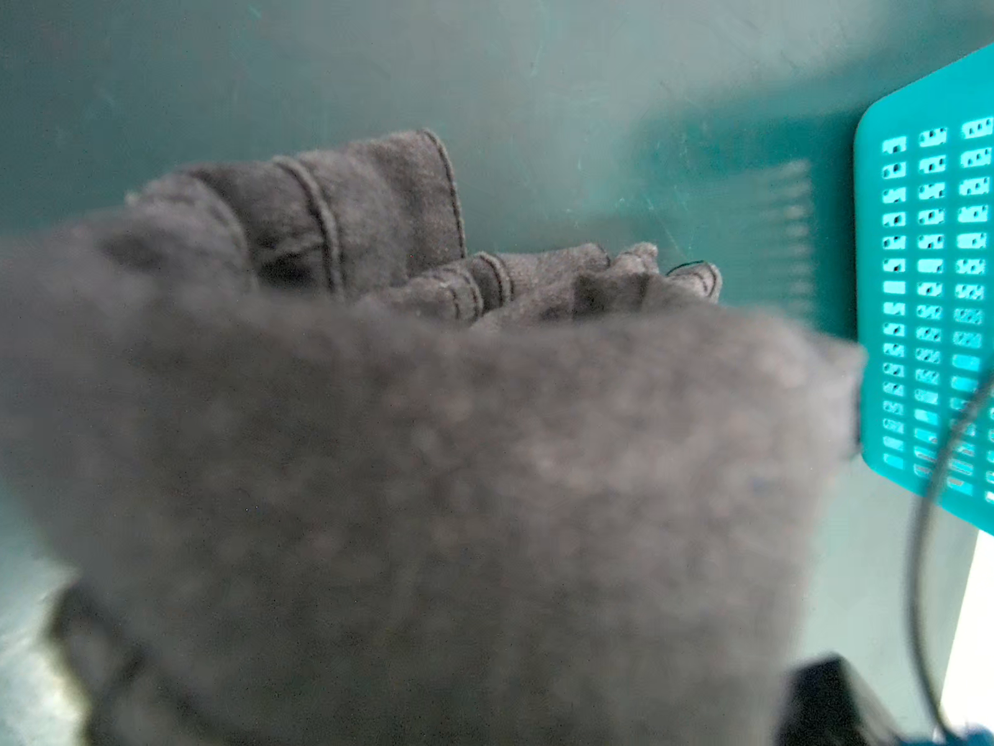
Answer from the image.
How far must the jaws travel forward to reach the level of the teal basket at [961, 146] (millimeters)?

Roughly 128 mm.

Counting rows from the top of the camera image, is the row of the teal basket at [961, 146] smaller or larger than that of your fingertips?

The row number is smaller for the teal basket at [961, 146].

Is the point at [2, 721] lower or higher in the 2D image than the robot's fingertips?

The point at [2, 721] is lower in the 2D image.

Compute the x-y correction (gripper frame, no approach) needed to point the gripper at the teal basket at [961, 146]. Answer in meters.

Shift 0.204 m to the right and 0.086 m up.

